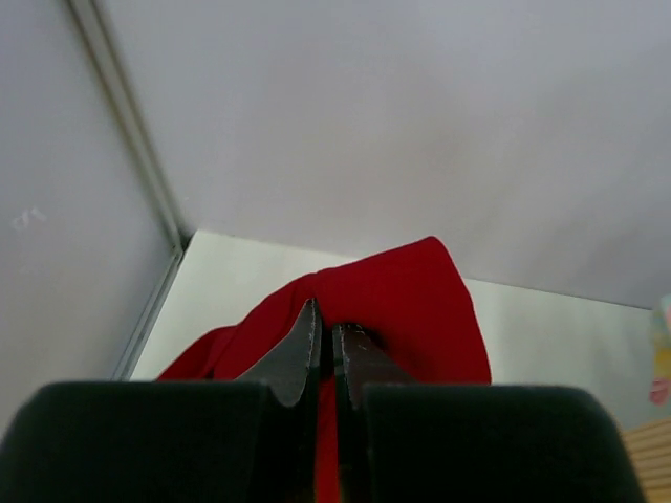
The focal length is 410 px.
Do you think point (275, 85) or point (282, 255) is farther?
point (282, 255)

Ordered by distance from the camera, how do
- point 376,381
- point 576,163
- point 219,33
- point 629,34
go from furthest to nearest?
point 576,163, point 219,33, point 629,34, point 376,381

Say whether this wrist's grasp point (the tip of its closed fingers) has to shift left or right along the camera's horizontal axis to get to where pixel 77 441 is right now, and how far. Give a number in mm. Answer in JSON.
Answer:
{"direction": "left", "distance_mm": 18}

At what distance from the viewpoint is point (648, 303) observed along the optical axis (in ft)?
2.287

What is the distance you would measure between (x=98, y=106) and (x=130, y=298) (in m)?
0.293

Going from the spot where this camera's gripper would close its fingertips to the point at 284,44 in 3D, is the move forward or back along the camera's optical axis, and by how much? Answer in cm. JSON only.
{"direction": "forward", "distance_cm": 27.1}

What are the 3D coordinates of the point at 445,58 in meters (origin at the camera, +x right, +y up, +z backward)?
(0.108, 0.197, -0.406)

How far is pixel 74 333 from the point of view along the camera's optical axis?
512 mm

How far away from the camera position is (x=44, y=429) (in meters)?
0.032

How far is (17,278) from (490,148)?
0.531m

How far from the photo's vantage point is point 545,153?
0.480 m

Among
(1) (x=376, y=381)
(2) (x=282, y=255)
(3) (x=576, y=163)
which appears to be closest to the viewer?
(1) (x=376, y=381)

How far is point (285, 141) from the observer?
53.0cm

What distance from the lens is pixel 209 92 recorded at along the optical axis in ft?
1.589

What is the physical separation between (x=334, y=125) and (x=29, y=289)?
38.0 centimetres

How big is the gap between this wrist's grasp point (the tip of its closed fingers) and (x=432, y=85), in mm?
362

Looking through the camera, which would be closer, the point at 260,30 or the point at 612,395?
the point at 260,30

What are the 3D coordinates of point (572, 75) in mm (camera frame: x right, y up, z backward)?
(233, 178, -400)

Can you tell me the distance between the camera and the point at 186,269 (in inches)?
27.15

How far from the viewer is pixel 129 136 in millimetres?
530

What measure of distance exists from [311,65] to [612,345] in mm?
637

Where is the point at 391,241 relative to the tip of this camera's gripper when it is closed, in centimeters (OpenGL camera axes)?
(9.1, 4.2, -52.1)

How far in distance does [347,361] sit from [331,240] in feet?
1.990

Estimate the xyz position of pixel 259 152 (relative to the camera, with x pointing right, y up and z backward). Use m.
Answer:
(-0.105, 0.139, -0.553)

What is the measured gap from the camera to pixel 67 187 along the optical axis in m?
0.451

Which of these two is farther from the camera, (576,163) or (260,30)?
(576,163)

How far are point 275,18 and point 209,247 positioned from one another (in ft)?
1.376
